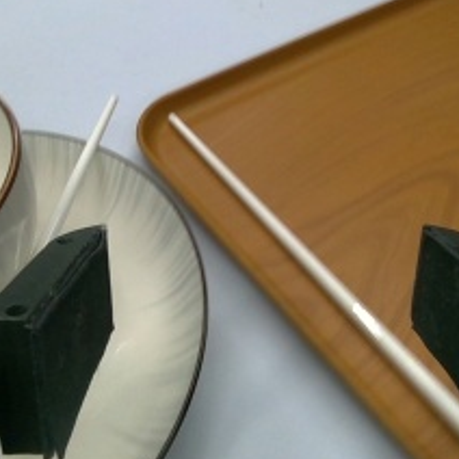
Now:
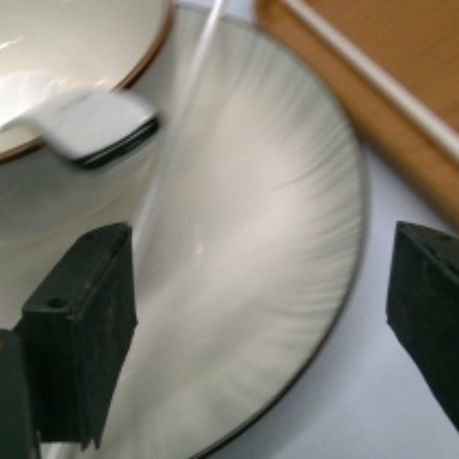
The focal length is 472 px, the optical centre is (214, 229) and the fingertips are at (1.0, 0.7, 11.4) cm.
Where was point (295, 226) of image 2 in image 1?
[156, 347]
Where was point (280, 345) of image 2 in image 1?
out of view
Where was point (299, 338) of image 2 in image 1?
out of view
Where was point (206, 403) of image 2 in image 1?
out of view
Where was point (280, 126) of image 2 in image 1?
[150, 246]
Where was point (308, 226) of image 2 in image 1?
[168, 347]
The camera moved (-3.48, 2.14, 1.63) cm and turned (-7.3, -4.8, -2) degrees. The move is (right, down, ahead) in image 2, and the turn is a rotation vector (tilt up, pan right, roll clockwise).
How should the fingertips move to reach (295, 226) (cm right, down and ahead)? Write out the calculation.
In image 1: (156, 347)
Lens distortion: small
With the camera's turn undone = (156, 347) rotated by (7.3, 4.8, 2) degrees = (194, 283)
Shift in x = 194 - 295 = -101 px
Pixels from centre = 194 - 214 = -20 px
Depth = (focal length * move right - pixels from centre * move ahead) / shift = (472 * (-3.48) - (-20) * 1.63) / (-101) = (-1642.56 - (-32.6)) / (-101) = -1609.96 / (-101) = 15.9 cm
Right of the camera = (x - centre x) * depth / focal length = (295 - 214) * 15.9 / 472 = 2.7 cm
Down from the camera = (y - centre y) * depth / focal length = (226 - 229) * 15.9 / 472 = -0.1 cm
From the fingertips = (right, down, depth) - fingertips = (2.7, -0.1, 15.9) - (1.0, 0.7, 11.4) = (1.7, -0.8, 4.5) cm
Would the fingertips close on that exact spot? no
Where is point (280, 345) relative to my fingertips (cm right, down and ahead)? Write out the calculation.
In image 1: out of view, so can't triangulate
Depth by eye: about 12.5 cm
Right of the camera = (x - centre x) * depth / focal length = (280 - 214) * 12.5 / 472 = 1.7 cm
Down from the camera = (y - centre y) * depth / focal length = (345 - 229) * 12.5 / 472 = 3.1 cm
From the fingertips = (right, down, depth) - fingertips = (1.7, 3.1, 12.5) - (1.0, 0.7, 11.4) = (0.7, 2.4, 1.1) cm
Would the fingertips close on that exact spot? no
